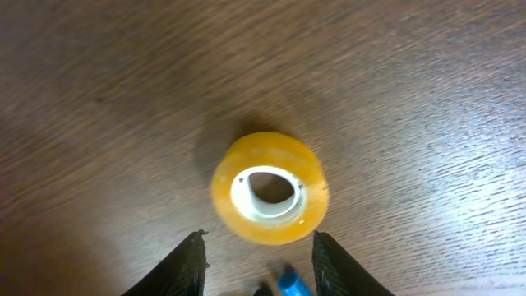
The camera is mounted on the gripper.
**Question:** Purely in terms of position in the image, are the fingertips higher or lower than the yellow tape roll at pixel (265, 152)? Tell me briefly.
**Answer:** The fingertips are lower in the image.

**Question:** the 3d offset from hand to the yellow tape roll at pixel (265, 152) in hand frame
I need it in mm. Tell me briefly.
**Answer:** About 2 millimetres right, 18 millimetres up and 38 millimetres forward.

